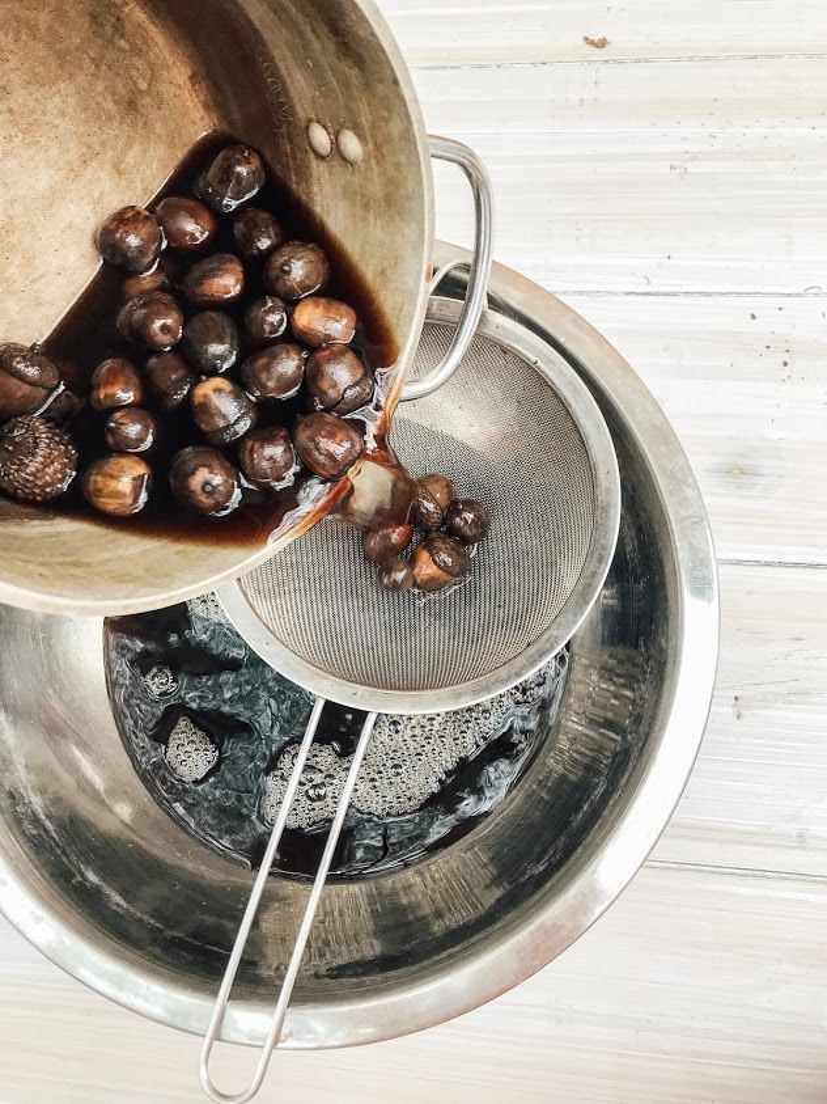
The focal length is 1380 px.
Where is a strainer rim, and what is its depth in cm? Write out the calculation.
Location: (565, 614)
Edge pixels: (350, 705), (593, 398)
Size in the image = sqrt((593 - 350)**2 + (705 - 398)**2) = 392 px
Actual size ~ 16.4 cm
Depth = focal length * actual size / size in the image = 1380 * 16.4 / 392 = 57.7 cm
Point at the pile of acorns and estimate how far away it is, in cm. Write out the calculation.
Location: (436, 542)
Edge pixels: (381, 582), (474, 500)
Size in the image = sqrt((474 - 381)**2 + (582 - 500)**2) = 124 px
Actual size ~ 5.4 cm
Depth = focal length * actual size / size in the image = 1380 * 5.4 / 124 = 60.1 cm
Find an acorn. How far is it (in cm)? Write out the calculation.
Location: (204, 481)
Edge pixels: (175, 456), (234, 507)
Size in the image = sqrt((234 - 175)**2 + (507 - 456)**2) = 78 px
Actual size ~ 2.9 cm
Depth = focal length * actual size / size in the image = 1380 * 2.9 / 78 = 51.3 cm
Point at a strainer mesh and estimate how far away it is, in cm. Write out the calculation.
Location: (508, 567)
Edge pixels: (335, 675), (563, 402)
Size in the image = sqrt((563 - 335)**2 + (675 - 402)**2) = 356 px
Actual size ~ 15.9 cm
Depth = focal length * actual size / size in the image = 1380 * 15.9 / 356 = 61.6 cm
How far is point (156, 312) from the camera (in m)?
0.517
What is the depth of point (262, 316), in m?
0.523
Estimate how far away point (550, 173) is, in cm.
72.4
